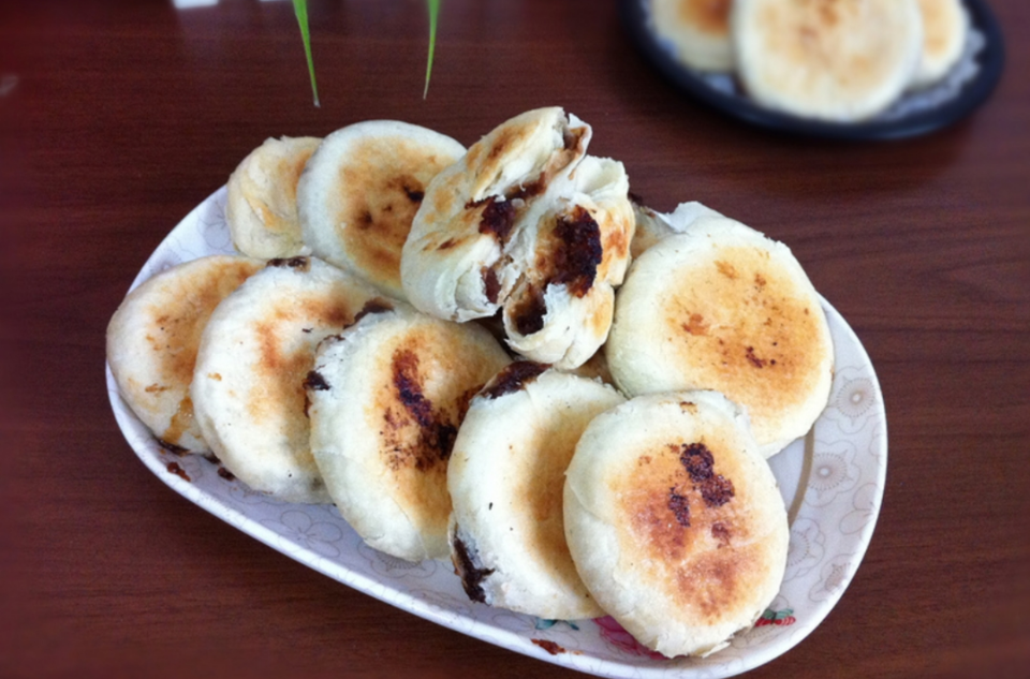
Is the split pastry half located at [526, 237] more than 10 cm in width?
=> No
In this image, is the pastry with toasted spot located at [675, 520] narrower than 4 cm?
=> No
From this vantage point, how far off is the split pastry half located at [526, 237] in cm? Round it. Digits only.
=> 35
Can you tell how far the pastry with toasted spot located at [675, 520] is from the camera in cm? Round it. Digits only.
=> 34
